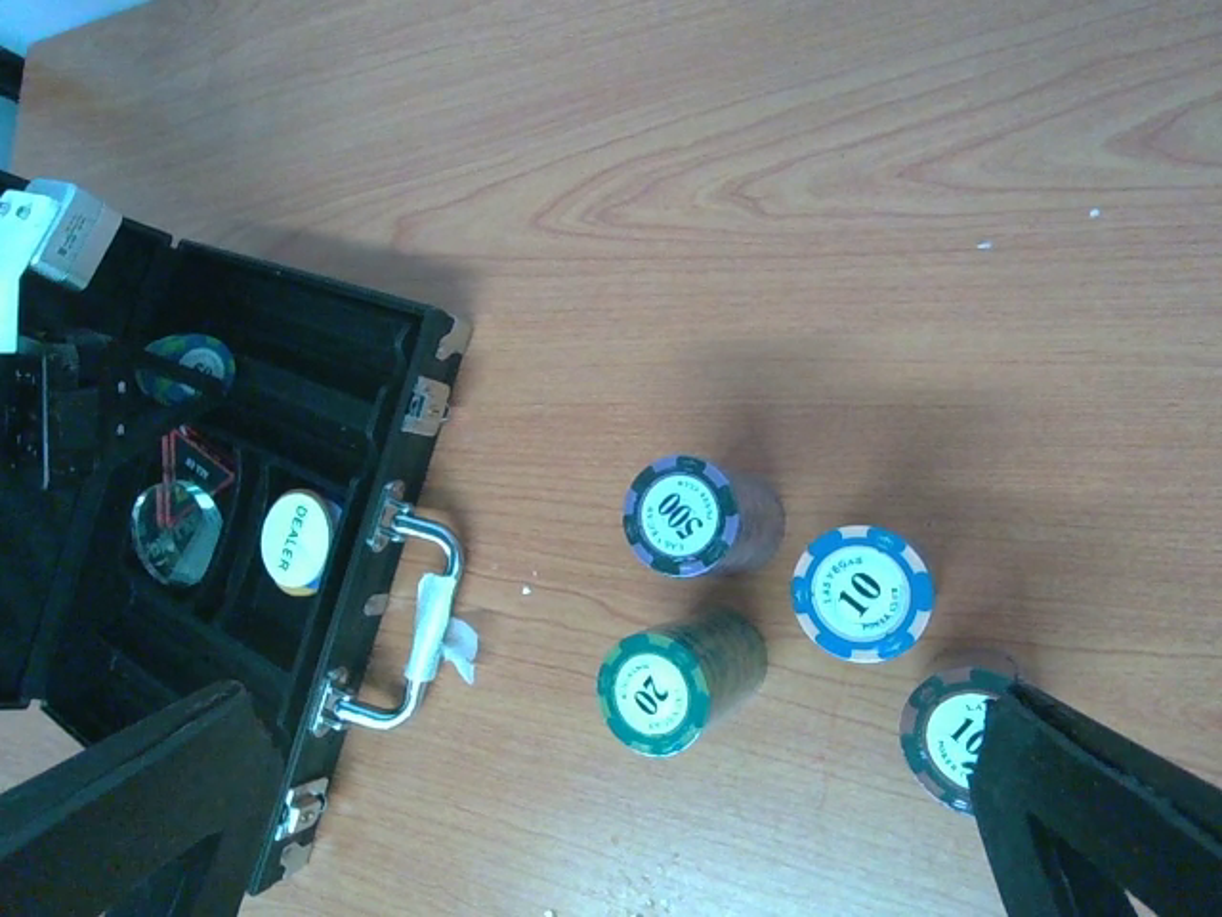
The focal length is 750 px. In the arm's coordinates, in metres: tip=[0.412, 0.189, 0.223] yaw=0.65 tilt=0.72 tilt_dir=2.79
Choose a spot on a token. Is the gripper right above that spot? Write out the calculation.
Token: pixel (863, 587)
Spot straight below the gripper: (828, 634)
Gap right in the picture ≈ 0.011 m
Gap up in the picture ≈ 0.014 m
Picture right, in the arm's axes = (cos(yaw), sin(yaw)) = (cos(0.65), sin(0.65)) = (0.796, 0.605)
Picture up, in the arm's axes = (-sin(yaw), cos(yaw)) = (-0.605, 0.796)
Move = gap right × picture right + gap up × picture up = 0.011 × (0.796, 0.605) + 0.014 × (-0.605, 0.796) = (0.000, 0.018) m
Goal = tip + move = (0.412, 0.189) + (0.000, 0.018) = (0.412, 0.207) m
Distance to move = √(0.000² + 0.018²) = 0.018 m
Lined up (within 0.02 m)? 0.018 < 0.02, so yes
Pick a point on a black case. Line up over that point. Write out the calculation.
Black case: pixel (333, 409)
Spot straight below the gripper: (828, 634)
Gap right in the picture ≈ -0.264 m
Gap up in the picture ≈ 0.102 m
Picture right, in the arm's axes = (cos(yaw), sin(yaw)) = (cos(0.65), sin(0.65)) = (0.796, 0.605)
Picture up, in the arm's axes = (-sin(yaw), cos(yaw)) = (-0.605, 0.796)
Move = gap right × picture right + gap up × picture up = -0.264 × (0.796, 0.605) + 0.102 × (-0.605, 0.796) = (-0.272, -0.079) m
Goal = tip + move = (0.412, 0.189) + (-0.272, -0.079) = (0.140, 0.110) m
Distance to move = √((-0.272)² + (-0.079)²) = 0.283 m
Lined up before moving (within 0.02 m)? 0.283 ≥ 0.02, so no
